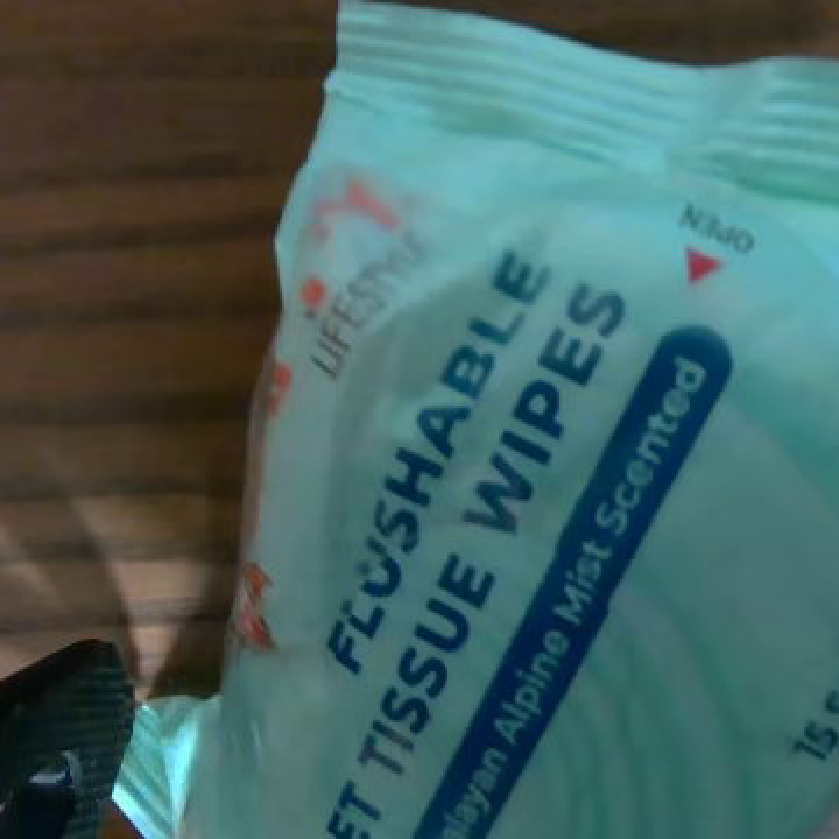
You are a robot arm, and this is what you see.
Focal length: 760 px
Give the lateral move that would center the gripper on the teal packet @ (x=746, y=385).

1.7 centimeters to the right

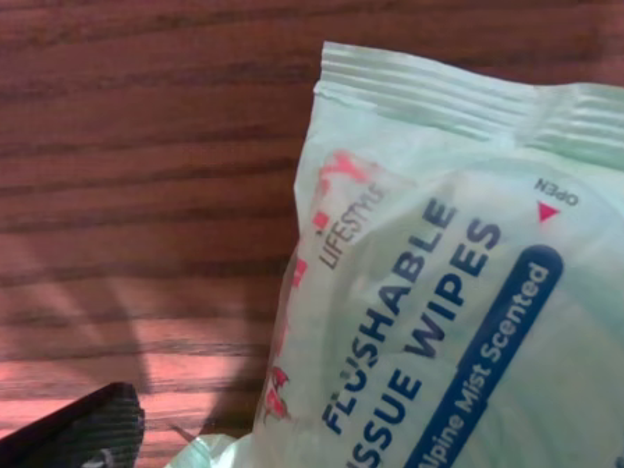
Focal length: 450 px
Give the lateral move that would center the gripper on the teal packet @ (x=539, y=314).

2.1 centimeters to the right

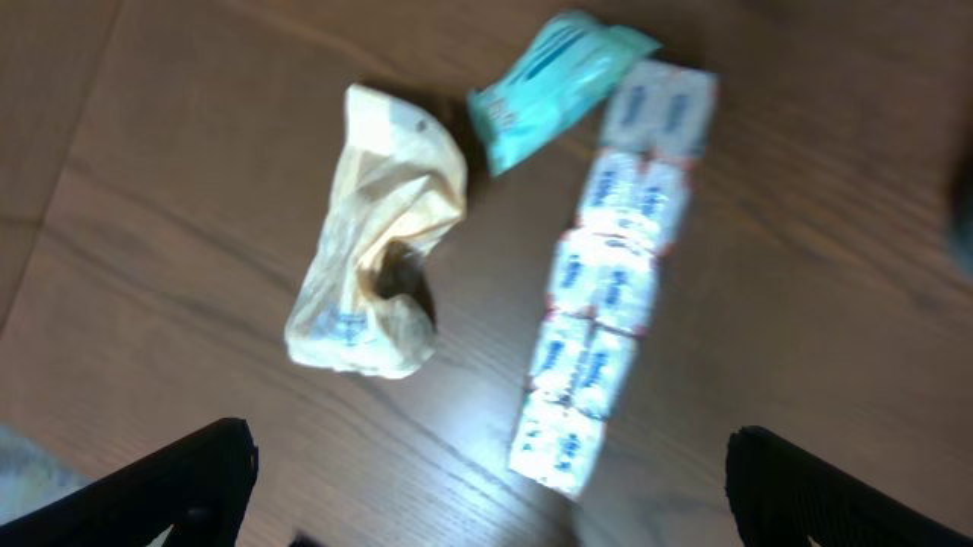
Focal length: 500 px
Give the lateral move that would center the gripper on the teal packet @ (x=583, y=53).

6.1 centimeters to the right

